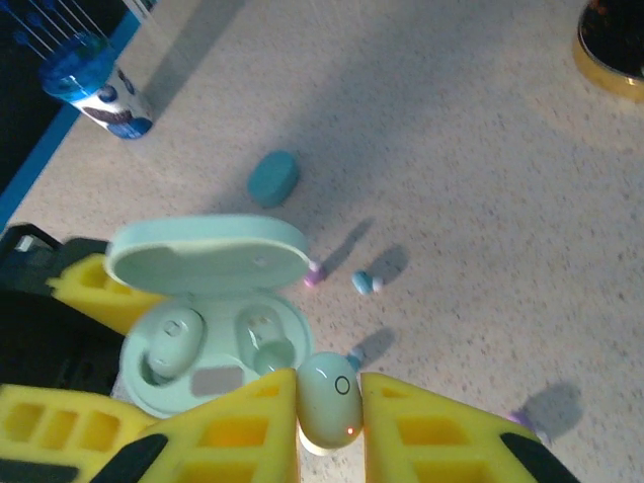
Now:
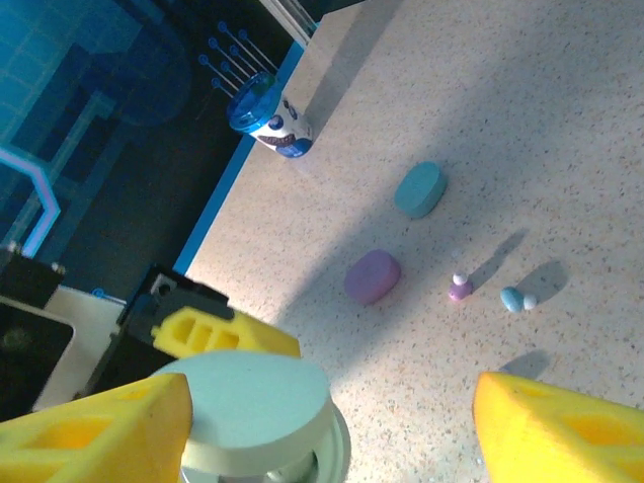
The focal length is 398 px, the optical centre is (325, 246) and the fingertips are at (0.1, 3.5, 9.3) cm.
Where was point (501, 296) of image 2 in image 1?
[353, 280]
